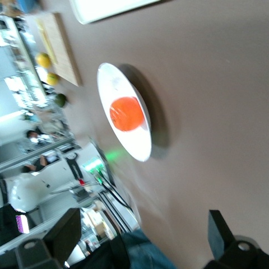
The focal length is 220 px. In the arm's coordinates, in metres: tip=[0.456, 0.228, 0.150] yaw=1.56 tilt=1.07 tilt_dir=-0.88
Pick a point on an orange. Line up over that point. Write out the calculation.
Orange: at (126, 113)
Going straight down, the gripper lands at: (263, 135)
Error right in the picture ≈ -0.232 m
Error up in the picture ≈ -0.085 m, after correcting for the viewing angle (in raw pixels, the point is above the landing spot)
Picture right, in the arm's axes = (cos(yaw), sin(yaw)) = (cos(1.56), sin(1.56)) = (0.011, 1.000)
Picture up, in the arm's axes = (-sin(yaw), cos(yaw)) = (-1.000, 0.011)
Move = error right * picture right + error up * picture up = -0.232 * (0.011, 1.000) + (-0.085) * (-1.000, 0.011) = (0.082, -0.233) m
Goal = tip + move = (0.456, 0.228) + (0.082, -0.233) = (0.538, -0.005) m
Distance to move = sqrt(0.082^2 + (-0.233)^2) = 0.247 m
Lined up already (within 0.02 m)? 0.247 >= 0.02, so no
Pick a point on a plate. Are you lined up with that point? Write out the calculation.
Plate: at (139, 144)
Going straight down, the gripper lands at: (263, 135)
Error right in the picture ≈ -0.234 m
Error up in the picture ≈ -0.179 m
Picture right, in the arm's axes = (cos(yaw), sin(yaw)) = (cos(1.56), sin(1.56)) = (0.011, 1.000)
Picture up, in the arm's axes = (-sin(yaw), cos(yaw)) = (-1.000, 0.011)
Move = error right * picture right + error up * picture up = -0.234 * (0.011, 1.000) + (-0.179) * (-1.000, 0.011) = (0.176, -0.236) m
Goal = tip + move = (0.456, 0.228) + (0.176, -0.236) = (0.632, -0.008) m
Distance to move = sqrt(0.176^2 + (-0.236)^2) = 0.294 m
Lined up (within 0.02 m)? 0.294 >= 0.02, so no
